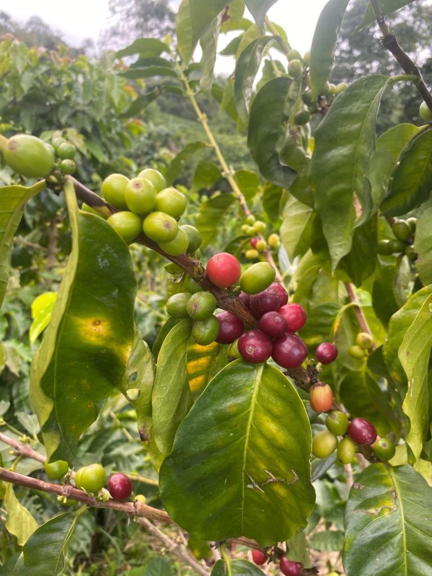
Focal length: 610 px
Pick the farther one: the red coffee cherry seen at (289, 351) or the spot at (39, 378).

The red coffee cherry seen at (289, 351).

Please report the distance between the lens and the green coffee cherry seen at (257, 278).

Approx. 0.250 m.

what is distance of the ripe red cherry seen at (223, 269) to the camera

Approx. 0.244 m.

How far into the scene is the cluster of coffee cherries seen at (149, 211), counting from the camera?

Approx. 0.229 m.

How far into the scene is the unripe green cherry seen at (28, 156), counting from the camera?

Approx. 0.201 m.

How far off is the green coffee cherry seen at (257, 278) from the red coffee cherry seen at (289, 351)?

Approx. 0.035 m.

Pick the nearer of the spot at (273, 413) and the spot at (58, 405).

The spot at (58, 405).

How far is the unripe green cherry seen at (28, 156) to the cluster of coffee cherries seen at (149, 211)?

Approx. 0.049 m.

